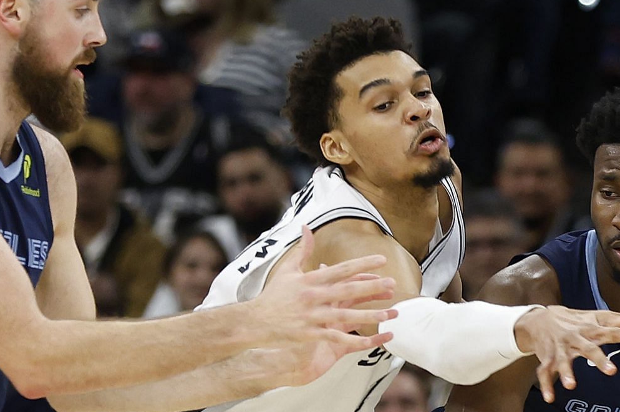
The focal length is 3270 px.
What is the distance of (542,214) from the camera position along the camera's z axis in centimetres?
1728

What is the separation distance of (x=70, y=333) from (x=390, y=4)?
12822 millimetres

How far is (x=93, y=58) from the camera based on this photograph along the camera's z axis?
26.4 ft

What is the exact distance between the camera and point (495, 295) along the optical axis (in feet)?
30.6

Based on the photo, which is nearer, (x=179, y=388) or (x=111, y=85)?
(x=179, y=388)

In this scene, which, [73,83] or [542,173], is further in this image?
[542,173]

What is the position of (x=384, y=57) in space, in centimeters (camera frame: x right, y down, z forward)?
(22, -44, 959)

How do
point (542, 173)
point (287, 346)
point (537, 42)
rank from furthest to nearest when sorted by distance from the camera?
point (537, 42), point (542, 173), point (287, 346)

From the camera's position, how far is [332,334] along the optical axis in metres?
6.82

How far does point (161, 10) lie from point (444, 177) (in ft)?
35.3

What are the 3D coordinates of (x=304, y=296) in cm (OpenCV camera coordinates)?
(-1, 19, 685)

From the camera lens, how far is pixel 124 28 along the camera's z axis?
67.4 ft

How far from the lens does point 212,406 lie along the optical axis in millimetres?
8885

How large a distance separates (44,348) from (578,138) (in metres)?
3.12

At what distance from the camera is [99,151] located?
17.9 metres

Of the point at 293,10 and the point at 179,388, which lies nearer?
the point at 179,388

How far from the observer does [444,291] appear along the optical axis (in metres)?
9.73

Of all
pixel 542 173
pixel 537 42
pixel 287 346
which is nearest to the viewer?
pixel 287 346

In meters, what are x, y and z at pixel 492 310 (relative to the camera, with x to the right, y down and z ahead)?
(0.43, 0.25, 7.74)

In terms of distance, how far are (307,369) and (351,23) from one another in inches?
105

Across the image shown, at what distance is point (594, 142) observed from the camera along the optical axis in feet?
31.4

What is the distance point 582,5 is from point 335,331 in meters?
14.6

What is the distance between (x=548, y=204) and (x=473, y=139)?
2743mm
